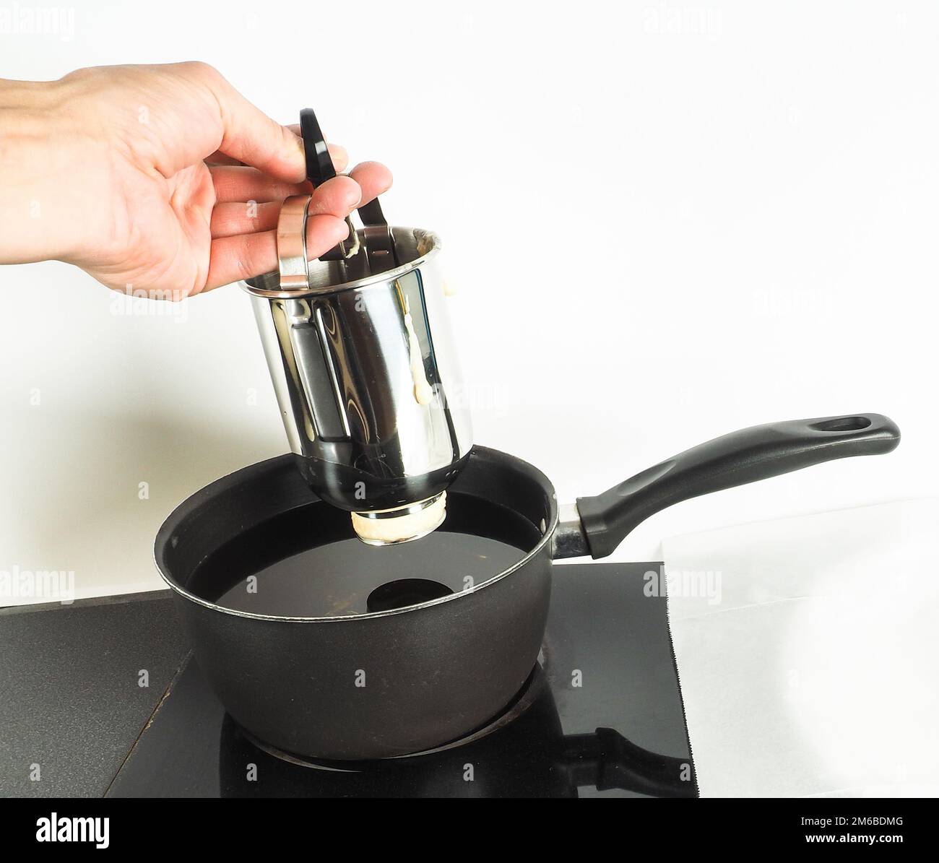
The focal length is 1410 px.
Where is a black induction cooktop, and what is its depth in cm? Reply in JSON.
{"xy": [519, 751], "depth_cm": 60.0}
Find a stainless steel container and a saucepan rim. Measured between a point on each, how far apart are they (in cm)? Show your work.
Stainless steel container: pixel (365, 370), depth ~ 55.9 cm
Saucepan rim: pixel (367, 614), depth ~ 54.7 cm
Gap in the image plane ~ 9.6 cm
Depth gap = 55.9 - 54.7 = 1.2 cm
Straight-line distance = sqrt(gap in the image plane**2 + depth gap**2) = sqrt(9.6**2 + 1.2**2) = 9.7 cm
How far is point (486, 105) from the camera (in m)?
0.662
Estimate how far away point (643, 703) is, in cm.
62.4
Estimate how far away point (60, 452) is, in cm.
74.2
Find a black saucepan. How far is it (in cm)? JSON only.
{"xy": [420, 588], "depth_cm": 62.5}
